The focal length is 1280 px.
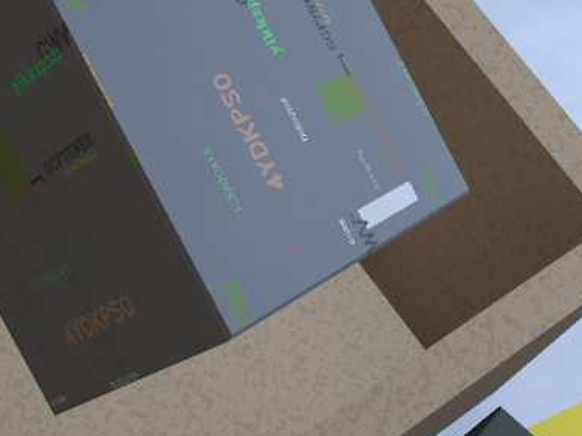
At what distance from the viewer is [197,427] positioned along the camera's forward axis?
38.8cm

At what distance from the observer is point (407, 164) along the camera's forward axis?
10.86 inches

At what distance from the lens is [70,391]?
269 mm

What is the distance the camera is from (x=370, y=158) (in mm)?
269

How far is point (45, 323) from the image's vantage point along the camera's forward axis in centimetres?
26.6

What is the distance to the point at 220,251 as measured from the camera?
23.5cm

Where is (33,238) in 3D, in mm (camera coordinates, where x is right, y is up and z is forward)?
(-51, -4, 258)

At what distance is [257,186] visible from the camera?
246mm

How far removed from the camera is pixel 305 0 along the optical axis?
0.272 m

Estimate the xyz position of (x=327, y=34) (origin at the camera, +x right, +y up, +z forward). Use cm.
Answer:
(0.8, 3.9, 27.3)

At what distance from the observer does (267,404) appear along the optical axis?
0.396 meters

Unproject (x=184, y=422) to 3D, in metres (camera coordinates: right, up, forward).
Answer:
(-0.032, -0.062, 0.388)
